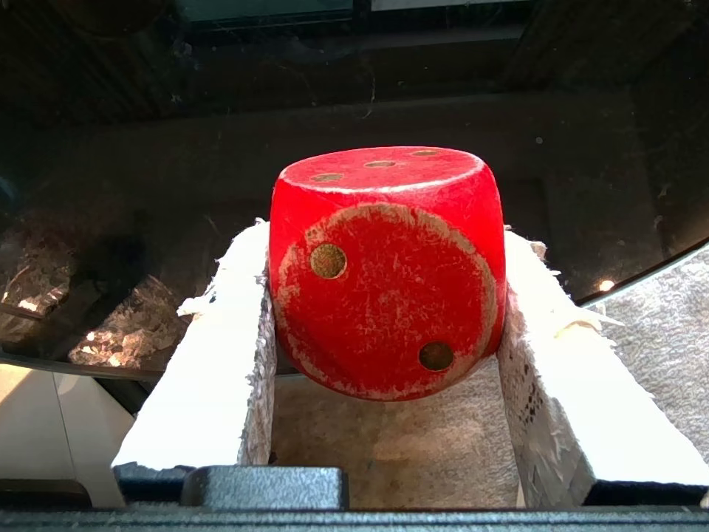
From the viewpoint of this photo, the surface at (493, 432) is 24 inches away.
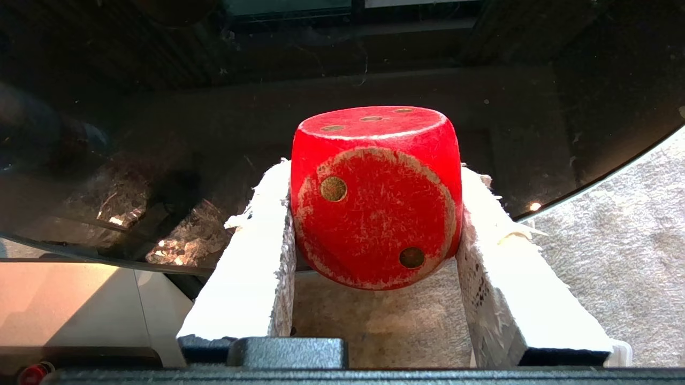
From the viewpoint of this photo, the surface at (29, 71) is 9 inches away.
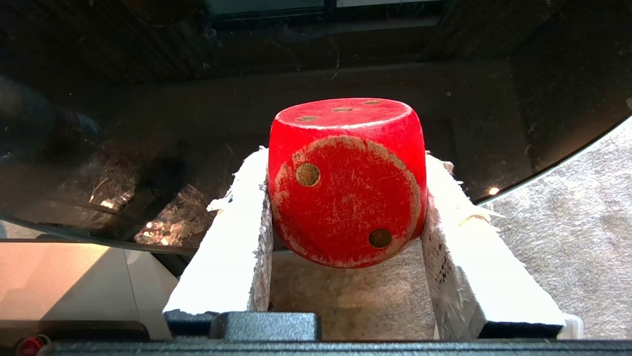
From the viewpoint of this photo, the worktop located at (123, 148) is 9 inches away.
